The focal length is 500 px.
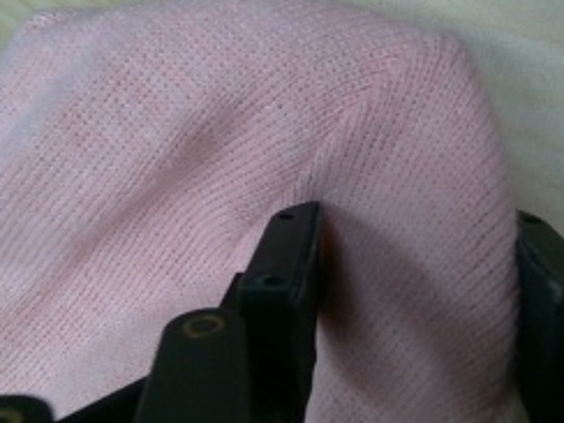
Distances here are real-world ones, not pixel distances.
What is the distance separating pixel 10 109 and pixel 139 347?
0.073m

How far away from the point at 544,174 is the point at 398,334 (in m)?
0.061

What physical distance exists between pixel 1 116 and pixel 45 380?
7.2 centimetres

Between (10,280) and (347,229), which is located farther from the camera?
(10,280)

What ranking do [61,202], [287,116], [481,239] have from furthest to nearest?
[61,202]
[287,116]
[481,239]

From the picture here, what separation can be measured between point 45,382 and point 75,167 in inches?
2.49

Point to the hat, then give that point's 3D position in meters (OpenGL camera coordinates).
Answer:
[151,181], at (-0.030, 0.007, -0.123)

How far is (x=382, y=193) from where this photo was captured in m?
0.093

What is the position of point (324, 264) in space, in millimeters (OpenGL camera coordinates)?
(9, -10, -97)

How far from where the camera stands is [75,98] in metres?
0.126

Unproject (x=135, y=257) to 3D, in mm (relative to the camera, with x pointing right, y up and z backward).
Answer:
(-36, -12, -133)

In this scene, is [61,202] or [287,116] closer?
[287,116]

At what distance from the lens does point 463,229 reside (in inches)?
3.33

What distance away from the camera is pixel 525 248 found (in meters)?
0.079

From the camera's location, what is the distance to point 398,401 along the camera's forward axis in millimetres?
87

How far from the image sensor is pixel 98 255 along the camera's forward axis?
0.448 feet

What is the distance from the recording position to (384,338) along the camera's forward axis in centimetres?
8.8

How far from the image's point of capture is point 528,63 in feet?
0.387
